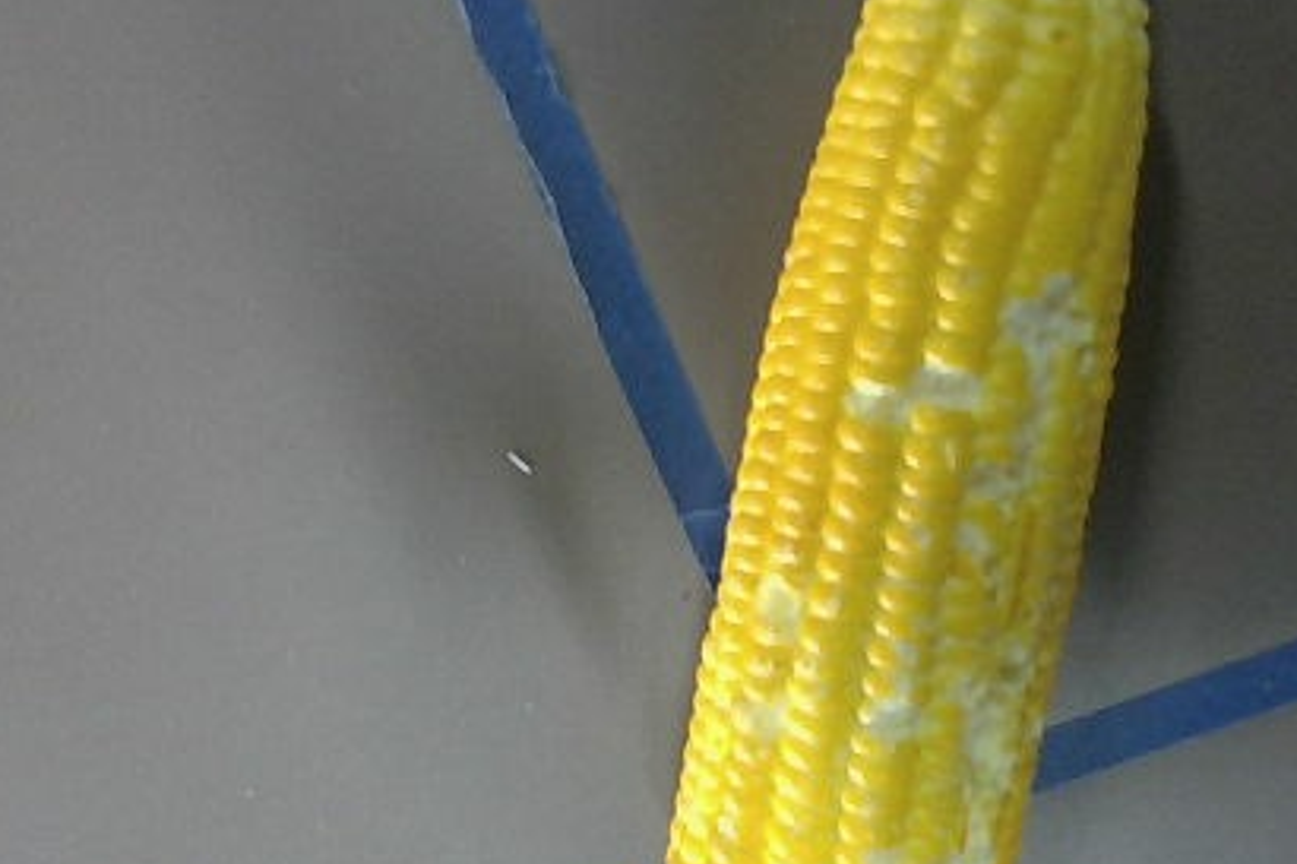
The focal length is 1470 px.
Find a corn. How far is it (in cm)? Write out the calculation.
Position in the image: (915, 501)
Endpoints: (756, 379), (1098, 446)
Size in the image = √((1098 - 756)² + (446 - 379)²) = 349 px
Actual size ≈ 4.7 cm
Depth = focal length × actual size / size in the image = 1470 × 4.7 / 349 = 19.8 cm
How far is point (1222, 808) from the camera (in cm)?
24.6
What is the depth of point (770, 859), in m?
0.199
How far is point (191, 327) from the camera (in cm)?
22.9
